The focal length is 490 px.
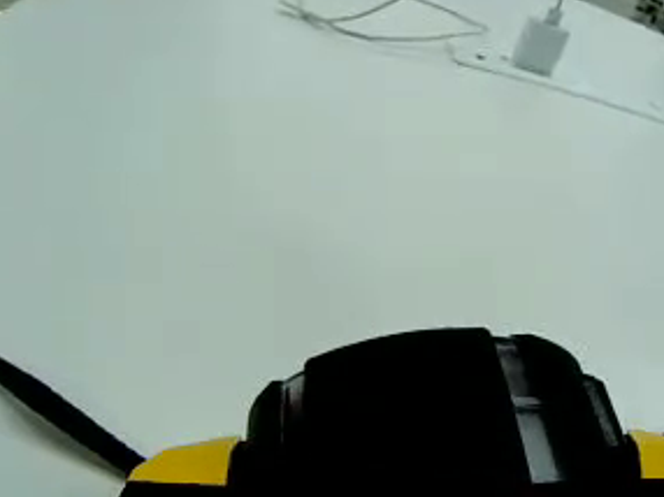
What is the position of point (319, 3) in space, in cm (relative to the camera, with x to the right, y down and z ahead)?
(-2.4, -25.9, 48.2)

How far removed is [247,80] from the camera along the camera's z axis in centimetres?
33.1

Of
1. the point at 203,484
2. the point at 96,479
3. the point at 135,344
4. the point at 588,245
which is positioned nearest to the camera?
the point at 203,484

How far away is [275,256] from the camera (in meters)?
0.220

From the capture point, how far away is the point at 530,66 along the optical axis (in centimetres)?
44.3

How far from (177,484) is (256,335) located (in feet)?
0.333

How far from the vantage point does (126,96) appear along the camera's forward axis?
295mm

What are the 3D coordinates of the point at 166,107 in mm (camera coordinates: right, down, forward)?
(-108, -85, 291)

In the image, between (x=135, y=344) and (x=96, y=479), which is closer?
(x=96, y=479)

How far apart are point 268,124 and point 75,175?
0.398ft

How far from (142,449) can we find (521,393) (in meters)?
0.124

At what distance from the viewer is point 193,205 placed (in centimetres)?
23.5

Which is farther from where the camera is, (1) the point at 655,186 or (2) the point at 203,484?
(1) the point at 655,186

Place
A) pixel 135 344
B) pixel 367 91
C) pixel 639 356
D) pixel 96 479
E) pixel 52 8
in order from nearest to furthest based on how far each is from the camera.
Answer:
pixel 96 479 → pixel 135 344 → pixel 639 356 → pixel 367 91 → pixel 52 8

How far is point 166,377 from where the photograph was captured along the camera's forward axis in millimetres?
169

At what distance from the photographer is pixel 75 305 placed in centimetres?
18.3

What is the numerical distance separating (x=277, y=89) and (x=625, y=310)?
0.859 feet

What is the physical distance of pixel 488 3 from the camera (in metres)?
0.636

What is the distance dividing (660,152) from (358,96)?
29.5 cm

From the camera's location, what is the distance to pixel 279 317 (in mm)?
197

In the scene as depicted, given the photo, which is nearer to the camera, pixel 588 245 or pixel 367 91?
pixel 588 245

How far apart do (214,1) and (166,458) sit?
458mm

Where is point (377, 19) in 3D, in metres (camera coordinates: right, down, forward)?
(0.039, -0.236, 0.471)
